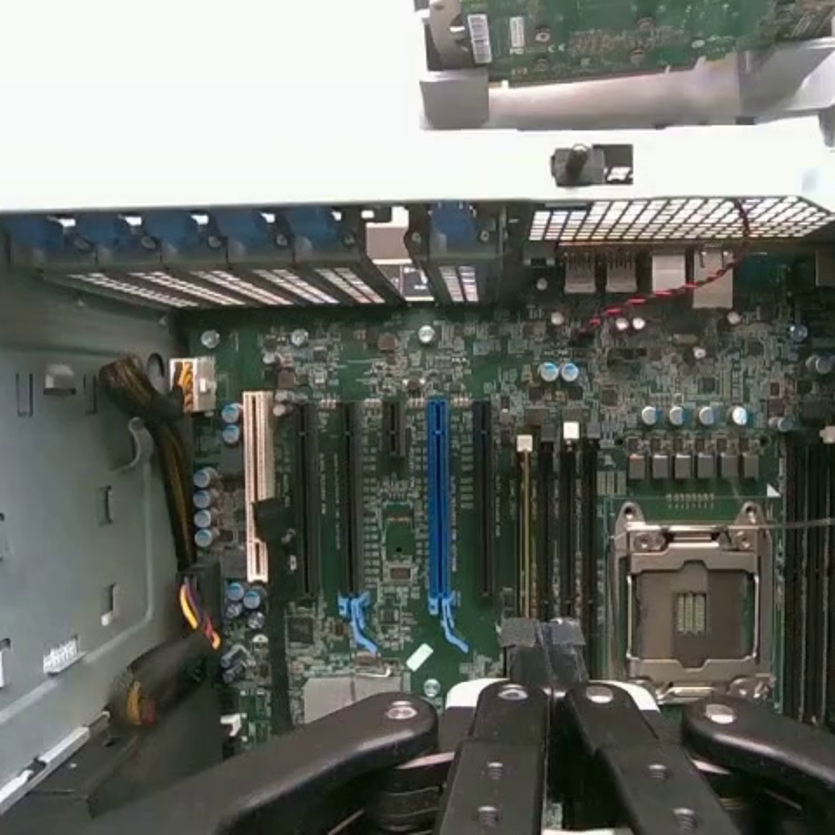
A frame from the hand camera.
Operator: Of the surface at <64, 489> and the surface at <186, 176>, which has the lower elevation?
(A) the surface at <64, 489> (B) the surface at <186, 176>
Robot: (A) the surface at <64, 489>
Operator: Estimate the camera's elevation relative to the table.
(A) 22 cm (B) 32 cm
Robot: (B) 32 cm
